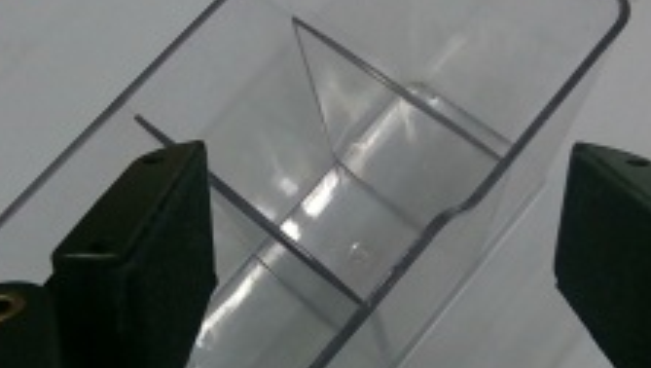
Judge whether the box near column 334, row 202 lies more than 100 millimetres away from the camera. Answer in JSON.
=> {"answer": true}
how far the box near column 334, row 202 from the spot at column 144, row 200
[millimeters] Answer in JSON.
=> {"answer_mm": 134}
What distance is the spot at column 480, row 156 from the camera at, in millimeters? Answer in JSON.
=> {"answer_mm": 217}
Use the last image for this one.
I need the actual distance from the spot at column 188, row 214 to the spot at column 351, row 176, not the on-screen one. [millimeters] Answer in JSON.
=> {"answer_mm": 128}
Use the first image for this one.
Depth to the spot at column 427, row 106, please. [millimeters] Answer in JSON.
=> {"answer_mm": 227}
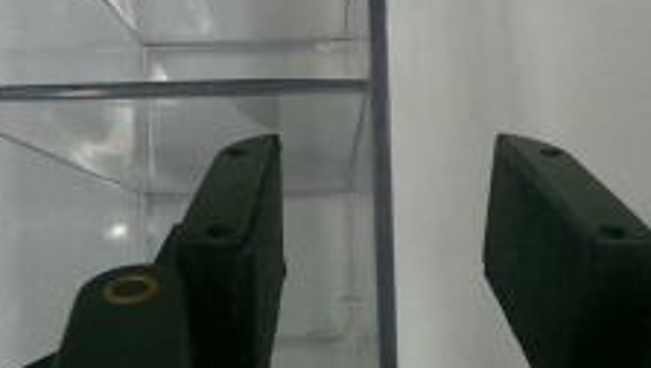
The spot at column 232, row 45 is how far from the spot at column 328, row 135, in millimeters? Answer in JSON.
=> {"answer_mm": 38}
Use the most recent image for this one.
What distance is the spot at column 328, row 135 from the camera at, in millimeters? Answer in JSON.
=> {"answer_mm": 178}
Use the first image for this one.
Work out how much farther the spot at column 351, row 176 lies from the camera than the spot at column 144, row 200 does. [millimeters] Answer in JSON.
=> {"answer_mm": 133}
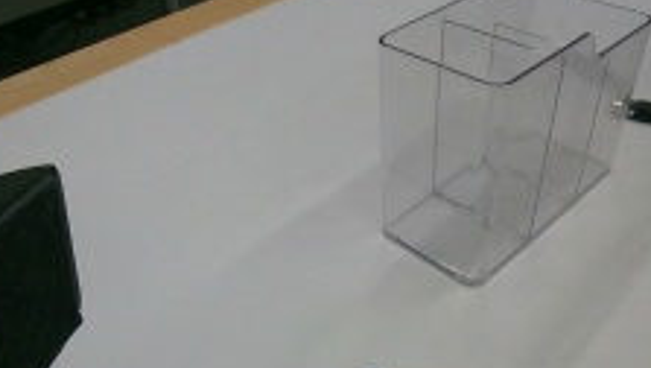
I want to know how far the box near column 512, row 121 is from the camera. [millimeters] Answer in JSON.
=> {"answer_mm": 236}
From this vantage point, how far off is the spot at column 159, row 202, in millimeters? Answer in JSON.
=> {"answer_mm": 351}
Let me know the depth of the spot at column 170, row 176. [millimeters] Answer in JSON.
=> {"answer_mm": 369}
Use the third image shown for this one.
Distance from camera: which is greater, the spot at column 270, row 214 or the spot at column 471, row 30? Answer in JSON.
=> {"answer": "spot at column 270, row 214"}
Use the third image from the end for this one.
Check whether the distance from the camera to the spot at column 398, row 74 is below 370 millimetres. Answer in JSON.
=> {"answer": true}
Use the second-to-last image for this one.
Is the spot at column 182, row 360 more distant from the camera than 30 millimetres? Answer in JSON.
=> {"answer": true}
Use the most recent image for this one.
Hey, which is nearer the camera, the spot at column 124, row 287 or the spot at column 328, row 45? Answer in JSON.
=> {"answer": "spot at column 124, row 287"}
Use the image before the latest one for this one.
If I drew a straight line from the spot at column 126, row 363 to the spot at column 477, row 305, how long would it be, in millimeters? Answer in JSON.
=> {"answer_mm": 125}
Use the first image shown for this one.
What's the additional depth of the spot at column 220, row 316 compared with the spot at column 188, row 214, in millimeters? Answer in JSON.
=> {"answer_mm": 112}
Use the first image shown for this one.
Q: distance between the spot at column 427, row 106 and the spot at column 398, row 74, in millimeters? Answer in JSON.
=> {"answer_mm": 16}
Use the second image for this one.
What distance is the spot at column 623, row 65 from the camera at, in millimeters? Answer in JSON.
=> {"answer_mm": 177}
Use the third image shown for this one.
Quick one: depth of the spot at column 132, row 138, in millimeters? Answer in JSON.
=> {"answer_mm": 406}
